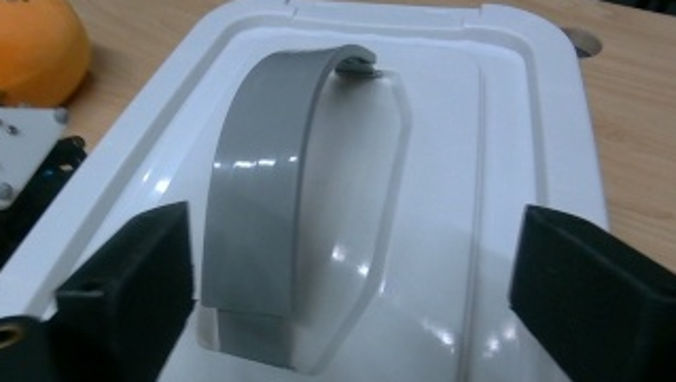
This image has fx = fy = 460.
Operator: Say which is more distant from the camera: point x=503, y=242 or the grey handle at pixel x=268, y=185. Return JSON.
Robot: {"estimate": "point x=503, y=242"}
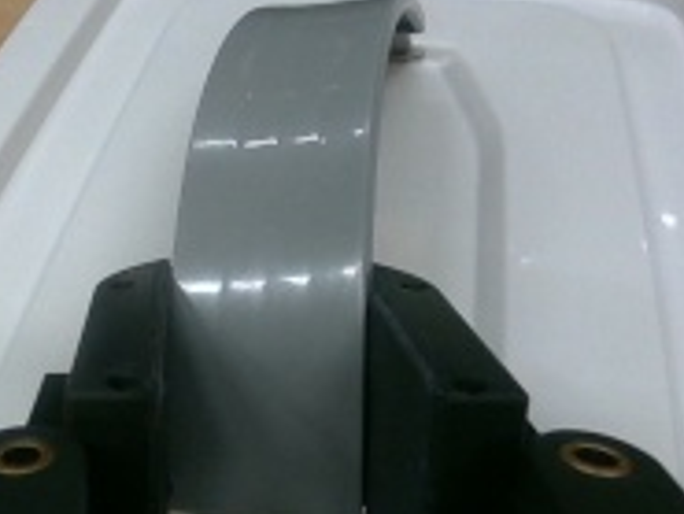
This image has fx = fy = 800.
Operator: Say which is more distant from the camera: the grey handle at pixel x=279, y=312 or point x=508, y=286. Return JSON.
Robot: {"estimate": "point x=508, y=286"}
